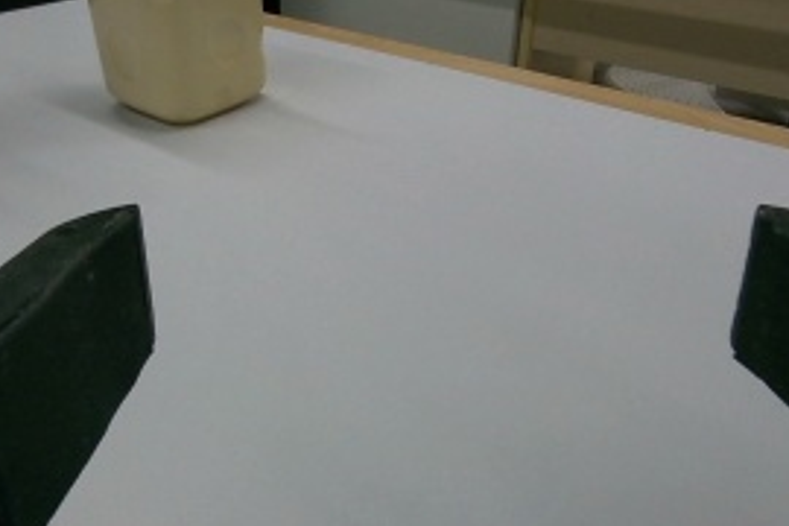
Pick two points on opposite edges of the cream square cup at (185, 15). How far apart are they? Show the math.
Actual span ≈ 9.7 cm
Endpoints: (96, 24), (262, 9)
Span in pixels = sqrt((262 - 96)^2 + (24 - 9)^2) = 167 px
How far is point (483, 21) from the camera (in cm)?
156.9
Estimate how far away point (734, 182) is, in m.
0.33
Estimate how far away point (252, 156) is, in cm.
34.8
